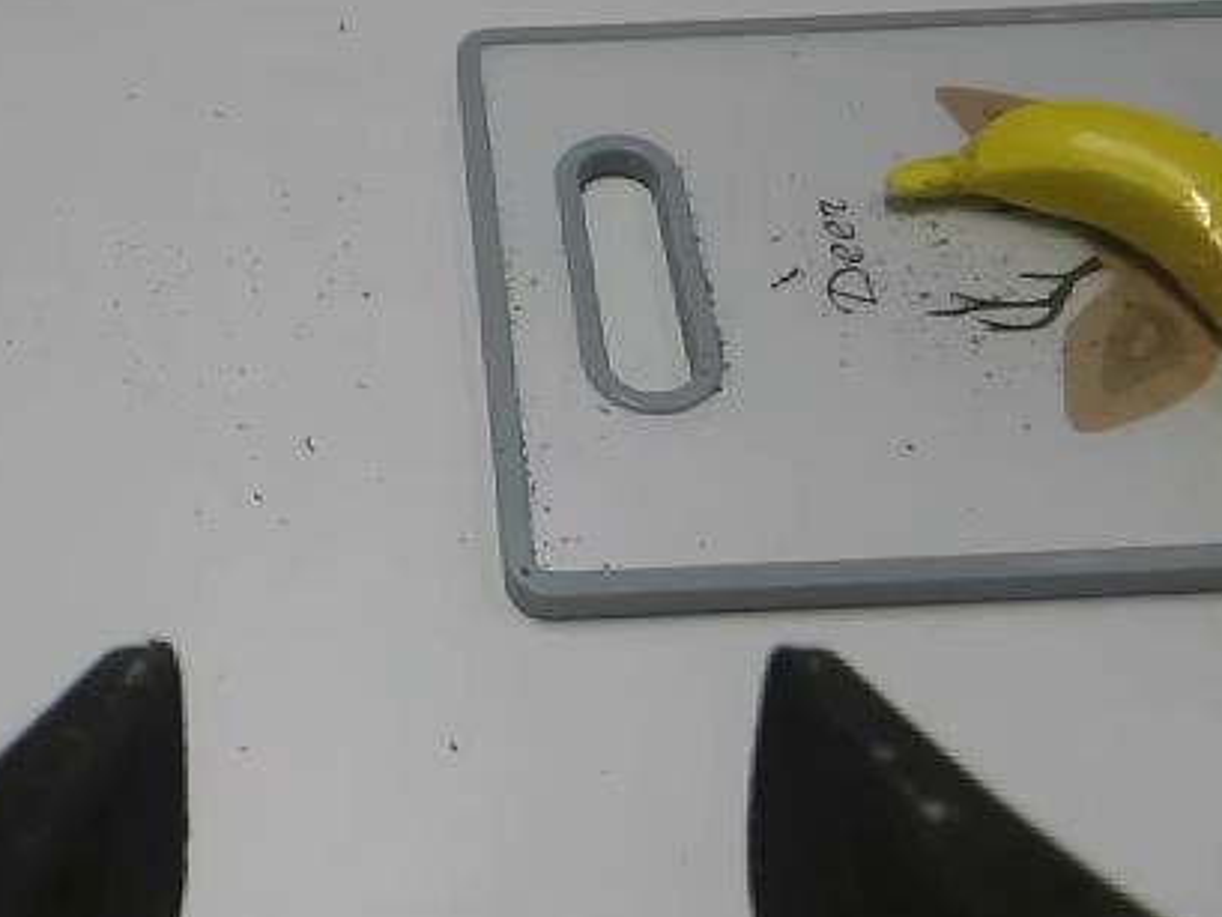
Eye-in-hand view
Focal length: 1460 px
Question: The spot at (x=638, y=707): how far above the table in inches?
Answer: The spot at (x=638, y=707) is 0 inches above the table.

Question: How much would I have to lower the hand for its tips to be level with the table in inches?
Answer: To bring its tips level with the table, the hand must descend 9 inches.

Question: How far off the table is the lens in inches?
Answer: The camera is 13 inches above the table.

